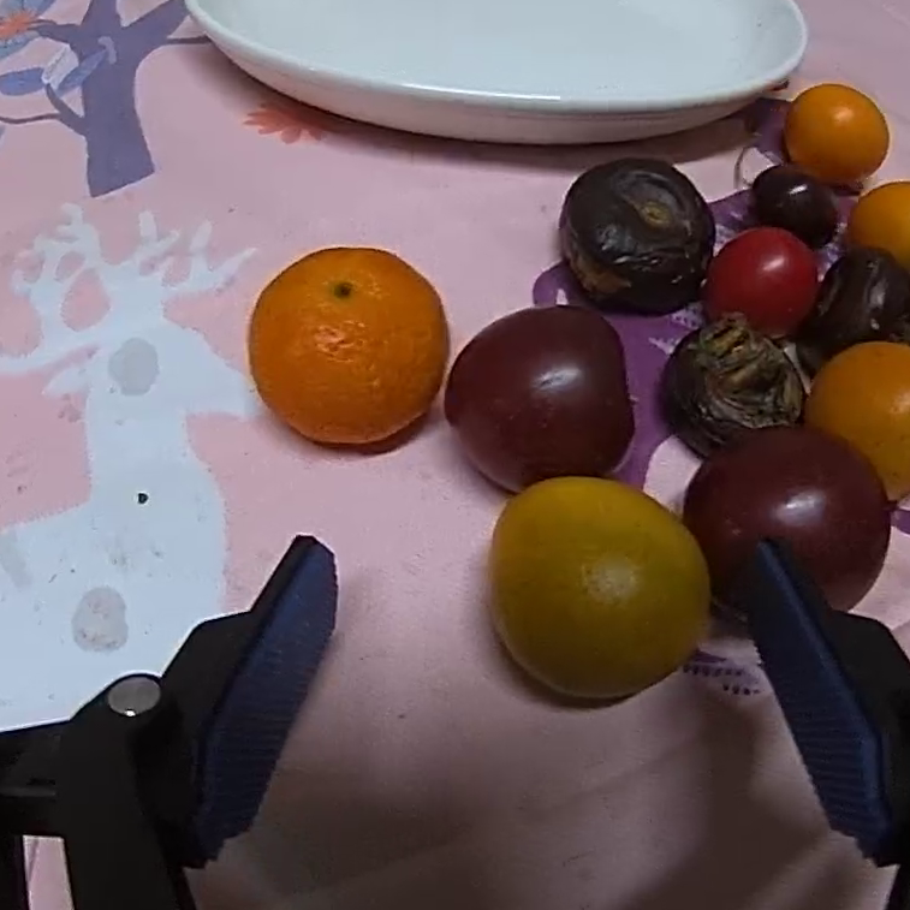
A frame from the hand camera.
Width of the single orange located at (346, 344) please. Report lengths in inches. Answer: 1.7 in
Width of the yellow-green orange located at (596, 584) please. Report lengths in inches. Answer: 1.5 in
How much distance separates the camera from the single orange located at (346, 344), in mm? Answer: 143 mm
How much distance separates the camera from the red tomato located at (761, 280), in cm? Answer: 18.1 cm
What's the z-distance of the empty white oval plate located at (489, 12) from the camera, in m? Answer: 0.300 m
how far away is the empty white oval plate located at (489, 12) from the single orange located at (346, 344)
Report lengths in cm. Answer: 21.8 cm
